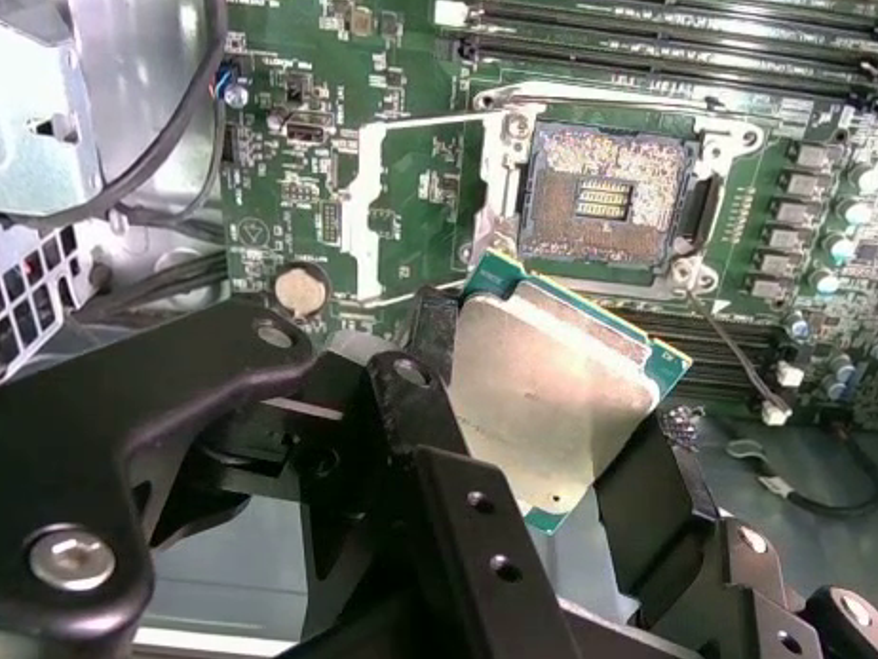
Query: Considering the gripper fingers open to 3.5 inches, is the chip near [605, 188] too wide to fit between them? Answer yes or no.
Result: no
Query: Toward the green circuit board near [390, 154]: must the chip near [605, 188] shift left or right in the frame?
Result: left
